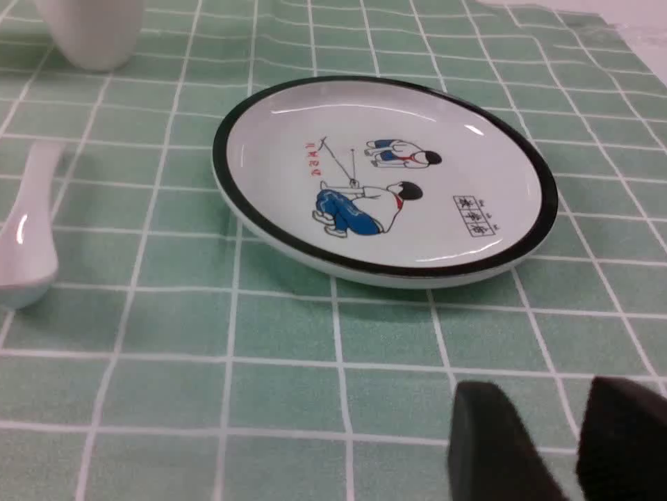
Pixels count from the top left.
the round white ceramic plate at 382,181 distance from the spot at pixel 527,107	16.7 cm
the spot at pixel 5,440 distance from the spot at pixel 629,209	35.7 cm
the spot at pixel 136,325 distance from the spot at pixel 446,426	14.0 cm
